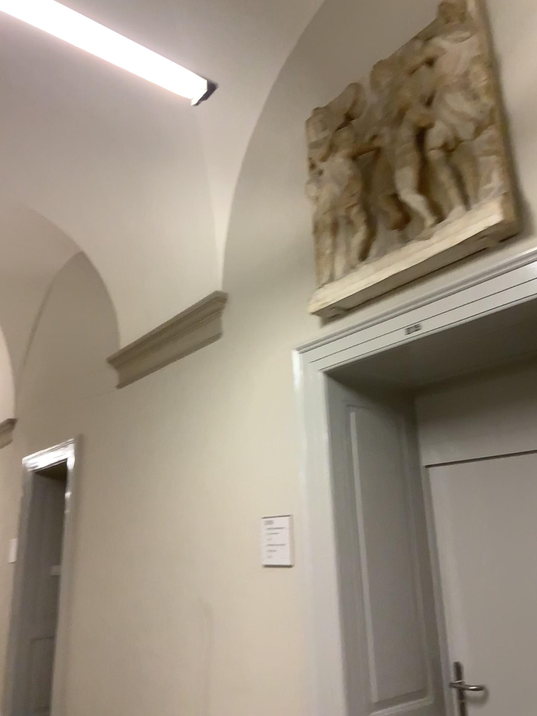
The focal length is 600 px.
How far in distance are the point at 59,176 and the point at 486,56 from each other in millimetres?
3295

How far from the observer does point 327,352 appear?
2.59 metres

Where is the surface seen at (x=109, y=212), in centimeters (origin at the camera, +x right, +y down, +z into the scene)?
(-116, -101, 438)

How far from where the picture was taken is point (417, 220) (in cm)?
222

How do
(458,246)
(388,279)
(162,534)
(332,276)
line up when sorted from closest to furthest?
(458,246) < (388,279) < (332,276) < (162,534)

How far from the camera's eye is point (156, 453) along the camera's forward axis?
383 centimetres

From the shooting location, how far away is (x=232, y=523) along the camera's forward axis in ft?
9.94

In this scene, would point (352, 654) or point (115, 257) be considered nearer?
point (352, 654)

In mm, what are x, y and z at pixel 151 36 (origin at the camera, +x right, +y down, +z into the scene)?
(-595, -1606, 3053)

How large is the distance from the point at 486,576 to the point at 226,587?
124cm

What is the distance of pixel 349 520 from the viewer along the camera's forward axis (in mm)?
2568

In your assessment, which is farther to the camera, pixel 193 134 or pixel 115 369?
pixel 115 369

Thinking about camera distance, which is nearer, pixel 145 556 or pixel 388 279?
pixel 388 279

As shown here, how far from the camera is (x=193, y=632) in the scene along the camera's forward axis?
316 cm

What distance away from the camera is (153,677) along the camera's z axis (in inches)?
136

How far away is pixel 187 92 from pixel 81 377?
10.8 feet

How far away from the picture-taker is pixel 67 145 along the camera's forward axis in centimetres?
423

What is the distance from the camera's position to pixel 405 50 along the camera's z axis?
252 centimetres

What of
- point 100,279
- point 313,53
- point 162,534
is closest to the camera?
point 313,53

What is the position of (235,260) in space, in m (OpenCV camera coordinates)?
(-0.19, -0.53, 3.50)

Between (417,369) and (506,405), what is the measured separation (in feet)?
1.39

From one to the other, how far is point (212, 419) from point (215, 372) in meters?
0.28

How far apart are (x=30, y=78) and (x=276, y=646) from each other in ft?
12.3
